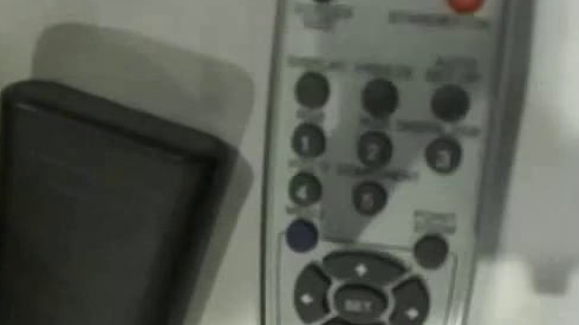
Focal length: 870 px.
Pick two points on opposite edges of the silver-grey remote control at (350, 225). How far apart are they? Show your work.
Real size ≈ 4.4 cm
Endpoints: (265, 217), (477, 238)
Size in the image = √((477 - 265)² + (238 - 217)²) = 213 px
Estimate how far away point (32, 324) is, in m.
0.22
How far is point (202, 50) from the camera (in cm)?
20.0
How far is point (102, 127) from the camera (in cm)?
19.7
